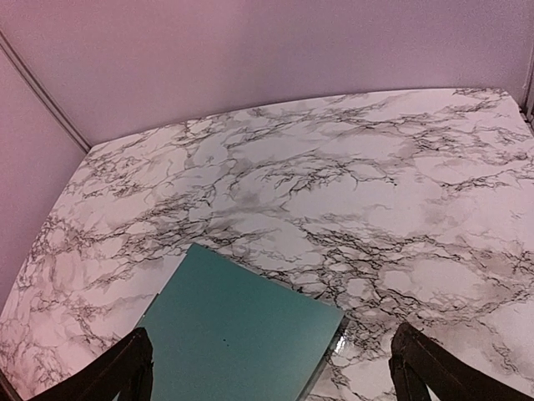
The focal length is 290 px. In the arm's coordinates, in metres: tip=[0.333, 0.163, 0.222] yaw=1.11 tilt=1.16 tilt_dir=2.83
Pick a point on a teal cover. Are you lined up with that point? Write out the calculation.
Teal cover: pixel (234, 336)
Where the gripper would land if lowered vertically: (338, 376)
Error right in the image ~ -0.109 m
Error up in the image ~ 0.054 m
Image right, in the arm's axes = (cos(yaw), sin(yaw)) = (cos(1.11), sin(1.11)) = (0.445, 0.896)
Image up, in the arm's axes = (-sin(yaw), cos(yaw)) = (-0.896, 0.445)
Move = error right * image right + error up * image up = -0.109 * (0.445, 0.896) + 0.054 * (-0.896, 0.445) = (-0.097, -0.074) m
Target = tip + move = (0.333, 0.163) + (-0.097, -0.074) = (0.236, 0.089) m
Length of the move = sqrt((-0.097)**2 + (-0.074)**2) = 0.122 m
Lined up (within 0.02 m)? 0.122 >= 0.02, so no
